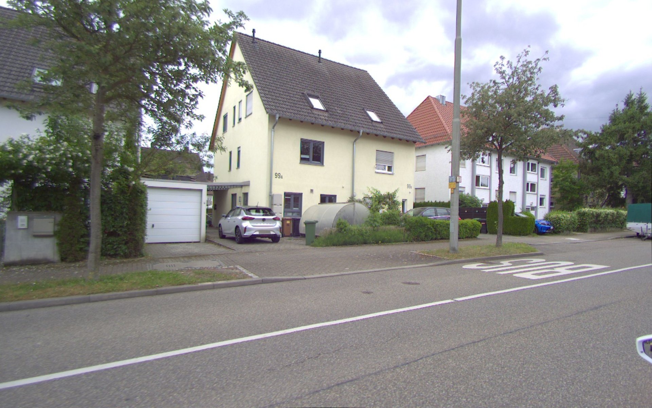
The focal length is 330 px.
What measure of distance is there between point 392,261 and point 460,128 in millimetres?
6636

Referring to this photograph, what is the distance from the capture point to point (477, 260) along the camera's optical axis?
31.9ft

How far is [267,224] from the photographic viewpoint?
12932mm

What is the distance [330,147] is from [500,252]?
33.0ft

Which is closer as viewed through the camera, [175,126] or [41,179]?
[175,126]

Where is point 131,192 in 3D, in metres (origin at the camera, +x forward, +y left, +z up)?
(9.11, 5.36, 0.36)

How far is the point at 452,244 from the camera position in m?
11.4

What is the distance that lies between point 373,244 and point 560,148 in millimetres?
41069

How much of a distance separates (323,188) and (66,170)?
11.6 m

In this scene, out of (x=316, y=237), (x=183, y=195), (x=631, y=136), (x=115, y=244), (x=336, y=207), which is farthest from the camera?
(x=631, y=136)

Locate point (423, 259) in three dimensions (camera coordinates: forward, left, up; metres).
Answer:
(9.65, -2.76, -1.47)

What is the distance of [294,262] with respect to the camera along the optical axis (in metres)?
8.55

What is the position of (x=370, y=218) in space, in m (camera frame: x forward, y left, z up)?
(13.80, -1.73, -0.49)

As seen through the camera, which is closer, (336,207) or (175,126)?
(175,126)

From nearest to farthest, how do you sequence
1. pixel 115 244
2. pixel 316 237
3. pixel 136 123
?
1. pixel 136 123
2. pixel 115 244
3. pixel 316 237

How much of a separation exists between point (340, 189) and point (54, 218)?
12.8 metres

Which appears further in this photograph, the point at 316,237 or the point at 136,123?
the point at 316,237

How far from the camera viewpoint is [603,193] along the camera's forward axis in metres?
37.8

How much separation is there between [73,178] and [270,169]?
347 inches

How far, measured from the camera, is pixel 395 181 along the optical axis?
819 inches

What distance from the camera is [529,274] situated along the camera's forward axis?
779cm

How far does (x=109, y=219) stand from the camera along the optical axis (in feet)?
28.6

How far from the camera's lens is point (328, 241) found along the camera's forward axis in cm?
1239
